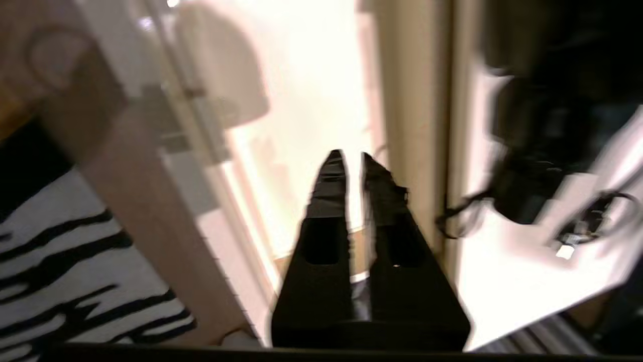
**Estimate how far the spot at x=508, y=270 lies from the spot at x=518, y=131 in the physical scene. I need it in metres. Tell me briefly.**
About 0.181 meters.

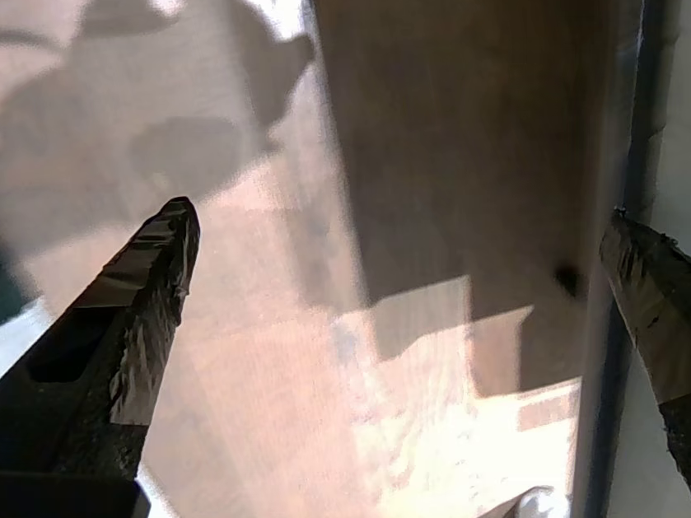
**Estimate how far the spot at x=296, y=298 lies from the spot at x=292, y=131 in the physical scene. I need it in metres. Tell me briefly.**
About 0.155 meters.

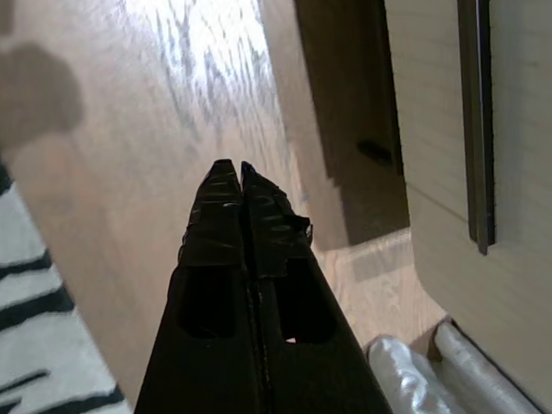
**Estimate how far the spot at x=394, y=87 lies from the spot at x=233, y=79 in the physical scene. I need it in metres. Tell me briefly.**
About 0.187 meters.

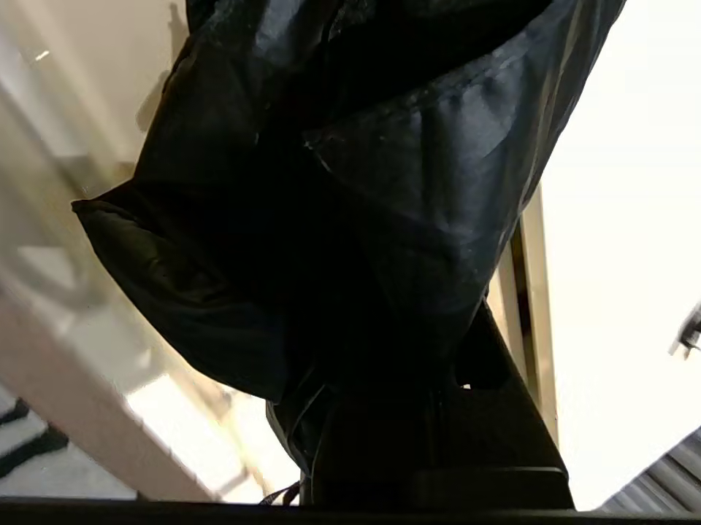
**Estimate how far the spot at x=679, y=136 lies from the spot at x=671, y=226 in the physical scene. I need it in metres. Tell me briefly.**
About 0.064 meters.

